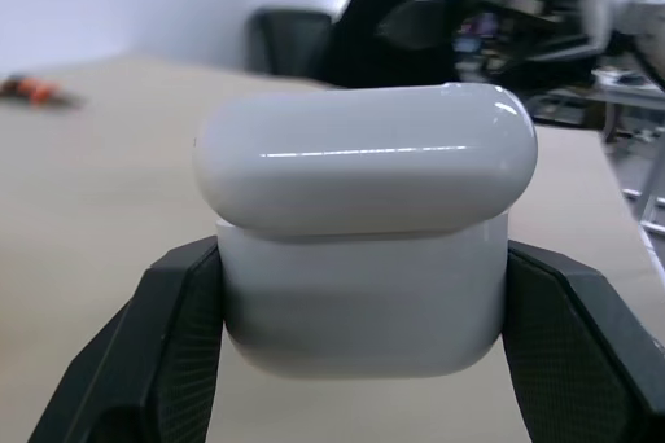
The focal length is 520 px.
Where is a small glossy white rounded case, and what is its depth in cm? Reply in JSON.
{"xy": [364, 228], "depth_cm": 7.9}
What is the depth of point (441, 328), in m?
0.086
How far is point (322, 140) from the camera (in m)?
0.075
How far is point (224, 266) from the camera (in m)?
0.088
